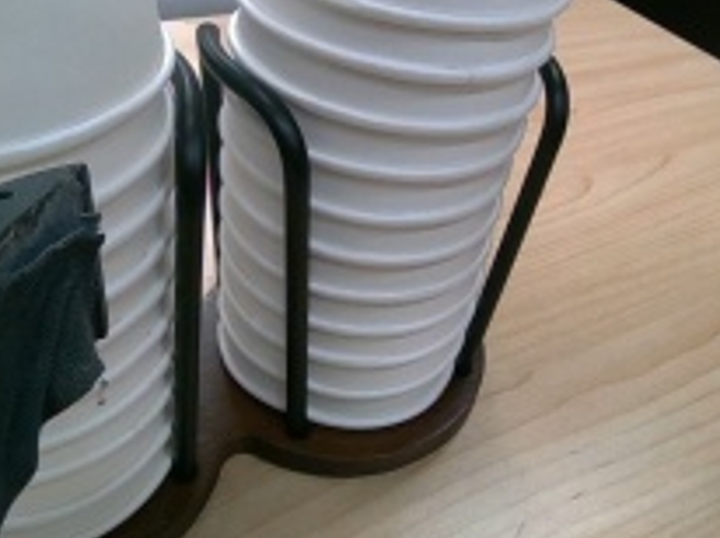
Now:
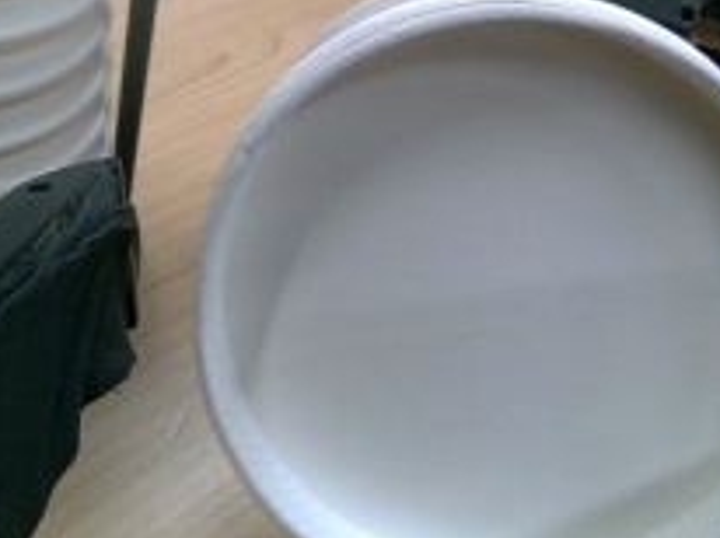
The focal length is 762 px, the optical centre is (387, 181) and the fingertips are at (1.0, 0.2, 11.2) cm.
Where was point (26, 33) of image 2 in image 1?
[475, 170]
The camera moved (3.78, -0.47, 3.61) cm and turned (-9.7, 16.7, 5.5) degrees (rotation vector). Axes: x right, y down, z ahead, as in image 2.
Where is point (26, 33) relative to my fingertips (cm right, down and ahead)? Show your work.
In image 1: (475, 170)
Lens distortion: small
Corrected for the turn = (475, 170) rotated by (9.7, -16.7, -5.5) degrees = (243, 40)
Disparity in x = 243 - 26 = 217 px
Pixels from centre = 243 - 387 = -144 px
Depth = (focal length · move right - pixels from centre · move ahead) / disparity = (762 · 3.78 - (-144) · 3.61) / 217 = (2880.36 - (-519.84)) / 217 = 3400.2 / 217 = 15.7 cm
Right of the camera = (x - centre x) · depth / focal length = (26 - 387) · 15.7 / 762 = -7.4 cm
Down from the camera = (y - centre y) · depth / focal length = (33 - 181) · 15.7 / 762 = -3.0 cm
From the fingertips = (right, down, depth) - fingertips = (-7.4, -3.0, 15.7) - (1.0, 0.2, 11.2) = (-8.4, -3.2, 4.5) cm
Between the fingers? no
